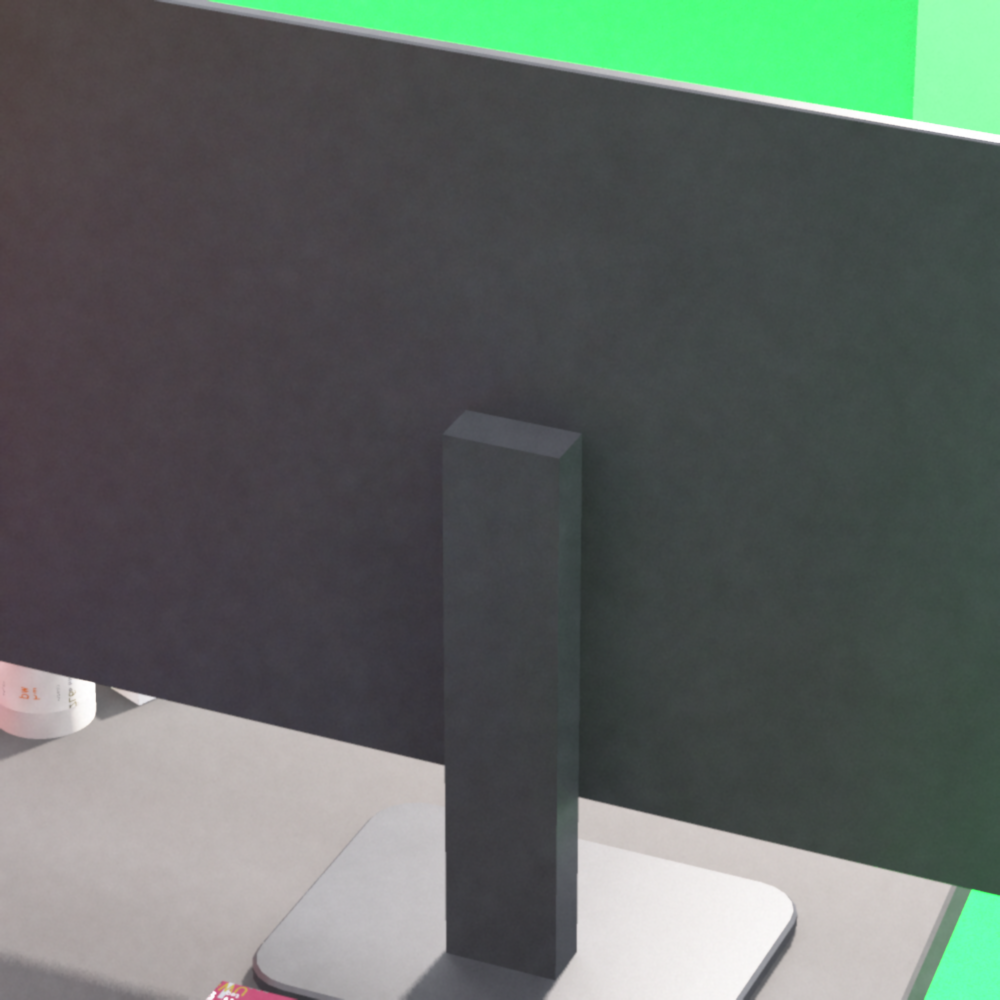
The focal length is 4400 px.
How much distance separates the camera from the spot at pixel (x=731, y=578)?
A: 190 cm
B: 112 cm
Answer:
A
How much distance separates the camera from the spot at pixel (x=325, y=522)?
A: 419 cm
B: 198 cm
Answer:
B
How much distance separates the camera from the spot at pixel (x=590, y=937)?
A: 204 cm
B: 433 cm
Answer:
A
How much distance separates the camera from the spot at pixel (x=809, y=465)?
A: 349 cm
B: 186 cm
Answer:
B
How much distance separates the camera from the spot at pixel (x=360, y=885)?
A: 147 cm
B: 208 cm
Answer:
B
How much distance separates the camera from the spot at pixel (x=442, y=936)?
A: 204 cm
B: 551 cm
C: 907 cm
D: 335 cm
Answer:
A
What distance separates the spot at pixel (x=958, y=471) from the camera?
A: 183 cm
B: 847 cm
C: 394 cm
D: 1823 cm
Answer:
A
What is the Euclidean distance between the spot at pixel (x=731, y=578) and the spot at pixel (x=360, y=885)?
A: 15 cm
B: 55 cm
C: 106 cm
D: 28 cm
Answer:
D
